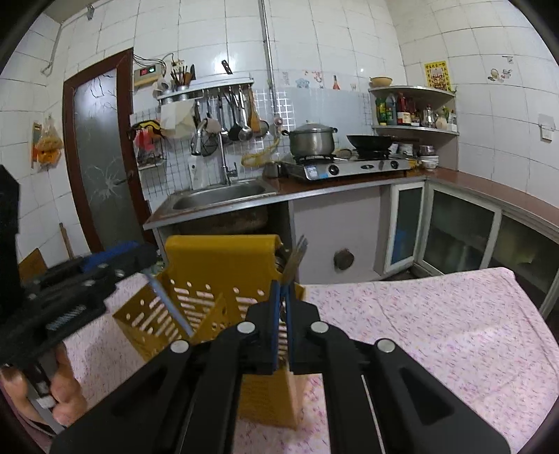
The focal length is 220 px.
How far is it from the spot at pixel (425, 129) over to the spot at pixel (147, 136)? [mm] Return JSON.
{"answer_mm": 1847}
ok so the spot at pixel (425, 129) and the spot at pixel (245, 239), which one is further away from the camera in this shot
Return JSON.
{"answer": "spot at pixel (425, 129)"}
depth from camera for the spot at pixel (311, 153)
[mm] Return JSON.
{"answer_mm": 1036}
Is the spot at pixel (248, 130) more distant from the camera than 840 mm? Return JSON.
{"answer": true}
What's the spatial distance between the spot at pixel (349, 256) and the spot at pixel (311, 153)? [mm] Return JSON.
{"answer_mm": 597}
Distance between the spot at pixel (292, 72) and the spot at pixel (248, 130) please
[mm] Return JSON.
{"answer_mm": 567}
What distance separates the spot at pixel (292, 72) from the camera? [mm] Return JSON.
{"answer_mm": 1180}
